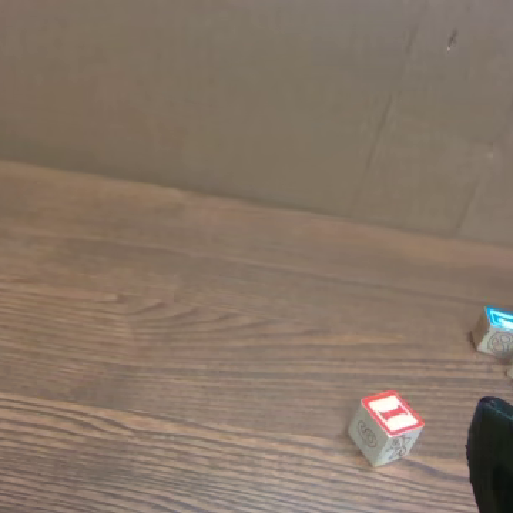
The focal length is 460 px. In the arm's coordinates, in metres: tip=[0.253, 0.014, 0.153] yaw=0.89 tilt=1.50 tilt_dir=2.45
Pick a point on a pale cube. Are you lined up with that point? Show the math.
Pale cube: pixel (385, 426)
Where the gripper would land, going straight down: below the image
Offset right in the image ≈ 0.125 m
Offset up in the image ≈ 0.124 m
Image right, in the arm's axes = (cos(yaw), sin(yaw)) = (cos(0.89), sin(0.89)) = (0.629, 0.777)
Image up, in the arm's axes = (-sin(yaw), cos(yaw)) = (-0.777, 0.629)
Move = offset right * image right + offset up * image up = 0.125 * (0.629, 0.777) + 0.124 * (-0.777, 0.629) = (-0.018, 0.175) m
Target = tip + move = (0.253, 0.014) + (-0.018, 0.175) = (0.235, 0.189) m
Length of the move = sqrt((-0.018)^2 + 0.175^2) = 0.176 m
Lined up (within 0.02 m)? 0.176 >= 0.02, so no
